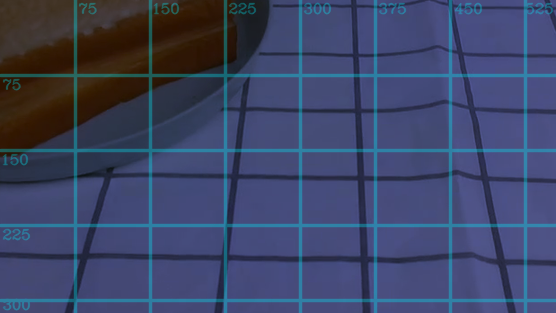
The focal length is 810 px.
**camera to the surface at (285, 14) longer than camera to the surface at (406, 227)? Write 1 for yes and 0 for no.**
1

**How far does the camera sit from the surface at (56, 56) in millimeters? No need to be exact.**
~316 millimeters.

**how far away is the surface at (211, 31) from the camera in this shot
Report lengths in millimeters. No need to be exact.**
~345 millimeters.

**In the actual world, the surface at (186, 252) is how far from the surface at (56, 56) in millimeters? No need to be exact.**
~94 millimeters.

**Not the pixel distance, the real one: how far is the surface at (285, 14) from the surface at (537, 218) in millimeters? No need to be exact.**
~163 millimeters.

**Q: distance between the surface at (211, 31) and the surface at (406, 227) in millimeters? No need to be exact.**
~121 millimeters.

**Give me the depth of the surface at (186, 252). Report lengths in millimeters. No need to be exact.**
~285 millimeters.

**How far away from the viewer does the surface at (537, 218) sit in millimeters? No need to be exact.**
~290 millimeters.

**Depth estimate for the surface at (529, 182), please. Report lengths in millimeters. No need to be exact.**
~303 millimeters.

